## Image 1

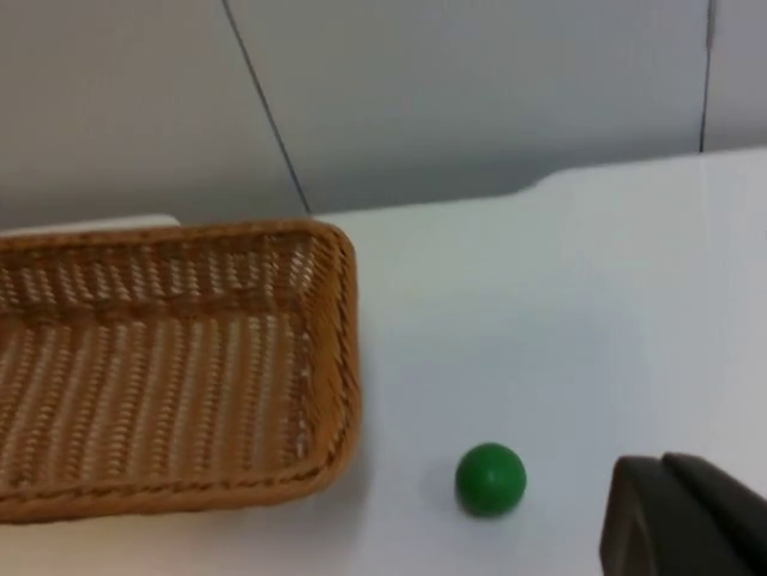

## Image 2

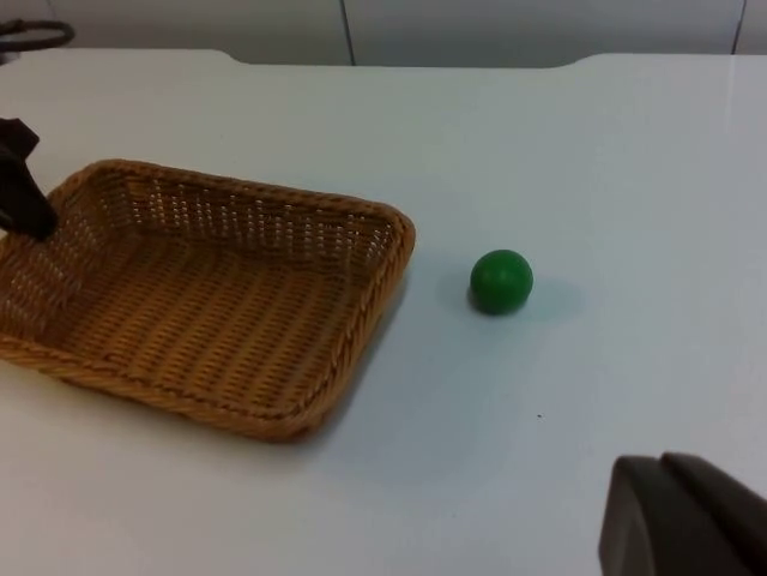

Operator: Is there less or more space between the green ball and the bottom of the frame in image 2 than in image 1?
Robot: more
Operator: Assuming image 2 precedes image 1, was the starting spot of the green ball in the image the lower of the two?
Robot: no
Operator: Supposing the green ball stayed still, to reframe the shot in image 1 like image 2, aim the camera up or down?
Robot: down
